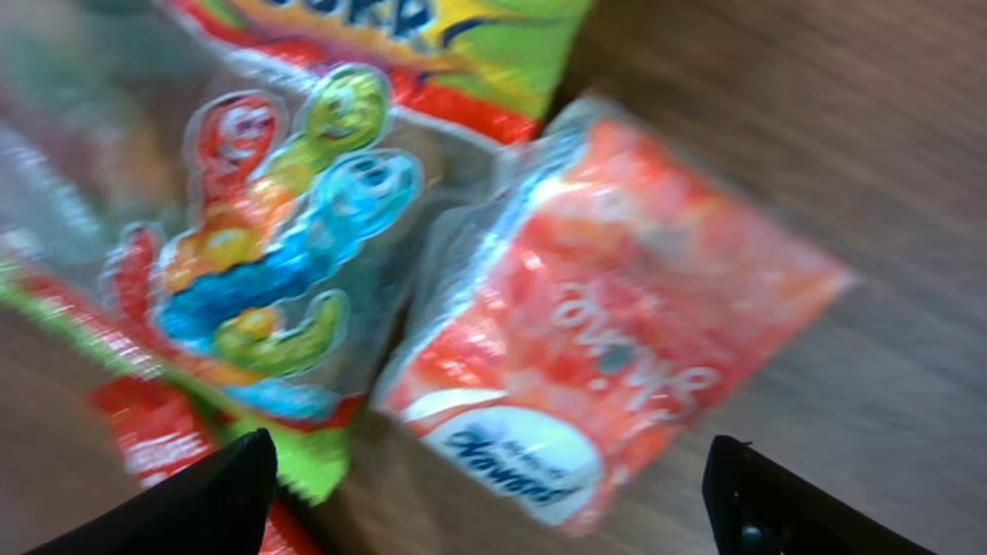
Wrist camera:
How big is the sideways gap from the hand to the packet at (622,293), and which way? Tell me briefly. From here, 2 cm right.
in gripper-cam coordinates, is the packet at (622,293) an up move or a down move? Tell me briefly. Go up.
